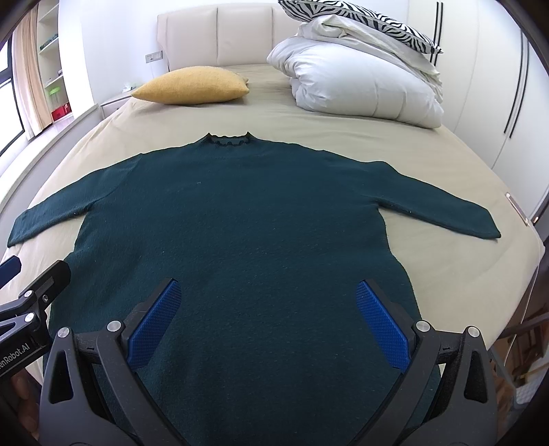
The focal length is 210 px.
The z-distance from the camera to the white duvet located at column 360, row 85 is 52 cm.
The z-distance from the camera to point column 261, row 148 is 42 cm.
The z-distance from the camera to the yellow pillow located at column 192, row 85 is 59 cm.
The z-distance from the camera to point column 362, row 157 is 43 cm.
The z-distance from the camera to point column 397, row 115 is 61 cm.
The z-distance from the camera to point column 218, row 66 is 138 cm.
